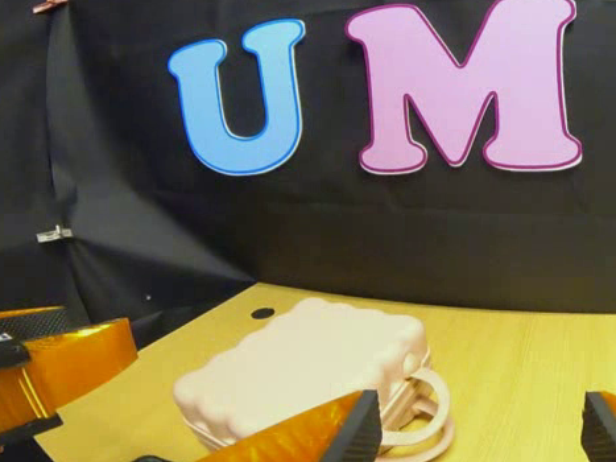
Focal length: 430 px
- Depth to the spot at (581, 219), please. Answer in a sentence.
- In camera coordinates, the spot at (581, 219) has a depth of 0.573 meters.
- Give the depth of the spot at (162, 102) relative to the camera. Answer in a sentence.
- The spot at (162, 102) is at a depth of 0.898 meters.
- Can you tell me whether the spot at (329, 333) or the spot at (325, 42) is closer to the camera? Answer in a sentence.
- In the comparison between the spot at (329, 333) and the spot at (325, 42), the closer to the camera is the spot at (329, 333).
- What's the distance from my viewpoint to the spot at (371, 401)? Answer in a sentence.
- Along the camera's viewing axis, the spot at (371, 401) is 0.143 meters out.
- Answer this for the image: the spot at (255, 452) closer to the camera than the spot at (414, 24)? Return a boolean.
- true
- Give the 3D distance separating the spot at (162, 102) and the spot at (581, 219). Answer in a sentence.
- The Euclidean distance from the spot at (162, 102) to the spot at (581, 219) measures 0.902 meters.
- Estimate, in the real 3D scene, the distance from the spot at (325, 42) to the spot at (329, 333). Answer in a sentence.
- The distance separating the spot at (325, 42) and the spot at (329, 333) is roughly 0.528 meters.
